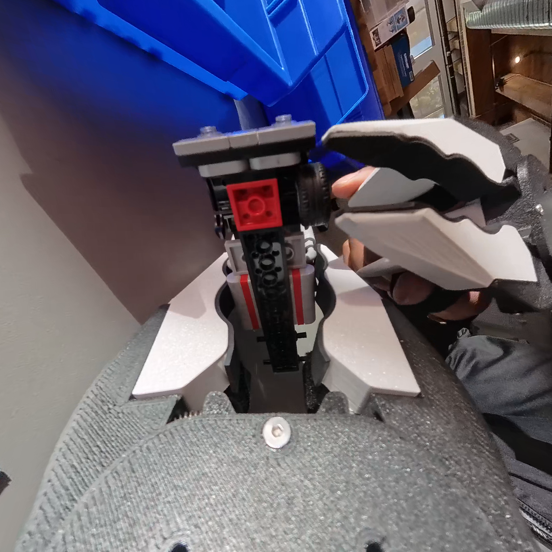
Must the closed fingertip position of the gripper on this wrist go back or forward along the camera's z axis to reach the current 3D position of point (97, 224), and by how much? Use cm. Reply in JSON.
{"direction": "back", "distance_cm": 5.1}

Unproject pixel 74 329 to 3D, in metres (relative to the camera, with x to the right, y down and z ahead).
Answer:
(-0.076, 0.020, 0.087)

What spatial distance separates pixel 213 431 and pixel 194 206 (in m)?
0.132

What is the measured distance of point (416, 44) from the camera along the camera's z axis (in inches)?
177.04

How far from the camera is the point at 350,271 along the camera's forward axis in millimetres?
111

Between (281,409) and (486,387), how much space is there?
0.281 meters

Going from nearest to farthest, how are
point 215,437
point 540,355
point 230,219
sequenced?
point 215,437
point 230,219
point 540,355

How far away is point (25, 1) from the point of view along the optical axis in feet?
0.323

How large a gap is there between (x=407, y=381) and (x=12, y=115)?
0.536ft

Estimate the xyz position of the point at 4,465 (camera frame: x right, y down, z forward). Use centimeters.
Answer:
(-7.9, 5.5, 6.7)

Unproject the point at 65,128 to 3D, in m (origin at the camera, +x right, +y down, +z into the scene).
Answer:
(-0.091, -0.063, 0.100)

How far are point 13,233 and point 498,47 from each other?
7321mm

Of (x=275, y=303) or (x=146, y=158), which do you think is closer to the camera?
(x=275, y=303)

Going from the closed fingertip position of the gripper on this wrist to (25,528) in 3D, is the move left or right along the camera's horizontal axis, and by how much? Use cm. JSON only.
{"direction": "left", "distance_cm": 7.3}

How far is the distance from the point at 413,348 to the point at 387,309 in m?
0.018

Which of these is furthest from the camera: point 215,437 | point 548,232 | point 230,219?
point 548,232

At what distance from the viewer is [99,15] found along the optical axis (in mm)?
116

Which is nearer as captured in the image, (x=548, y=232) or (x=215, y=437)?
(x=215, y=437)

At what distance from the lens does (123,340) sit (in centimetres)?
9.9

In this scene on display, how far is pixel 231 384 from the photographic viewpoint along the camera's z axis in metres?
0.078

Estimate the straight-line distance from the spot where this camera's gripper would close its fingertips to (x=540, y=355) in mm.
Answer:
355

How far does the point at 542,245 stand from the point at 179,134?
0.209m

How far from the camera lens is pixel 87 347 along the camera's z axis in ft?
0.291

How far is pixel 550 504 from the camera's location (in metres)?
0.214

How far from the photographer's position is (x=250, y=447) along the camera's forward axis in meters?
0.048

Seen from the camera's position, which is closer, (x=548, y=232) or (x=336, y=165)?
(x=548, y=232)

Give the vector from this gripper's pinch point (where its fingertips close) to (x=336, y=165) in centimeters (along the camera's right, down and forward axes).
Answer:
(7.6, -12.3, 13.9)
